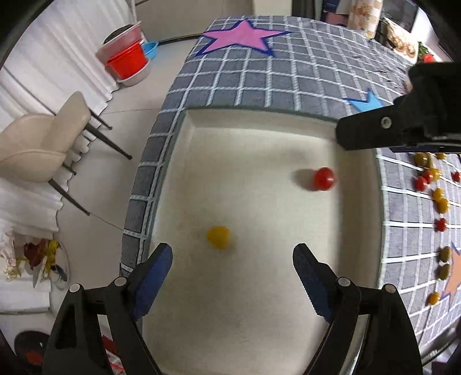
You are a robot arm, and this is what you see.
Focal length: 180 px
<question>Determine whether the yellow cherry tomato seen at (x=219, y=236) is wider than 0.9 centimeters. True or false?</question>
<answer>true</answer>
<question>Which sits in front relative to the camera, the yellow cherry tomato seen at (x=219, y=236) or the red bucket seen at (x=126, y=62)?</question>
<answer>yellow cherry tomato</answer>
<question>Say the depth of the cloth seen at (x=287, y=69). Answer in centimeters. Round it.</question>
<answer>22</answer>
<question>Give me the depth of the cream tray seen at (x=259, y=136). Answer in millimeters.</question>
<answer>187</answer>
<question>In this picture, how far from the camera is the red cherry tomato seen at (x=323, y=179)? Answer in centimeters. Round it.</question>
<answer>15</answer>
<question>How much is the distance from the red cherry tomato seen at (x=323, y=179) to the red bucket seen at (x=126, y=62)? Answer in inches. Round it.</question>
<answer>59</answer>
